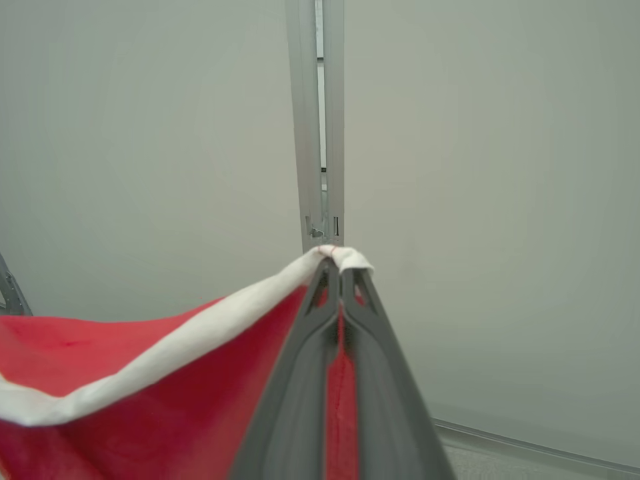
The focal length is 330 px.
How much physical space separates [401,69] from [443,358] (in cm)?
44.2

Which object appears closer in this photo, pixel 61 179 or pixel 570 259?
pixel 570 259

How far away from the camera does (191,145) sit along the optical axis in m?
0.525

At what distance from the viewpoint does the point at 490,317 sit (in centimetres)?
48.0

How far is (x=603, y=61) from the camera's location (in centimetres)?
31.3

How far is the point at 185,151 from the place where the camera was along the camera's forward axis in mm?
533

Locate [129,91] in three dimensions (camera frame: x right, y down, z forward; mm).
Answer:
(-301, -234, 516)

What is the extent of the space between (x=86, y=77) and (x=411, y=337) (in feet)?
2.243

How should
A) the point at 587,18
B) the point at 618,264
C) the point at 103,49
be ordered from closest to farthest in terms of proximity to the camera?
1. the point at 587,18
2. the point at 618,264
3. the point at 103,49

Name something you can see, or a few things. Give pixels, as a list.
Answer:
- garment (104, 373)

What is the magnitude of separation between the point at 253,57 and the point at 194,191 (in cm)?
23.9

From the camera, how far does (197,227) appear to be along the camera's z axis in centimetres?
59.0

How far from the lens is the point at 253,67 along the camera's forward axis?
17.33 inches

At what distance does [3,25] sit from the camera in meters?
0.535

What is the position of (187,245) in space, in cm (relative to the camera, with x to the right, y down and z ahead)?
(-24.7, 1.1, 61.6)

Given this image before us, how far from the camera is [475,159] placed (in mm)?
405

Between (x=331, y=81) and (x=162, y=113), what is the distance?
0.918 ft

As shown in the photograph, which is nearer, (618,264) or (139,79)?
(618,264)
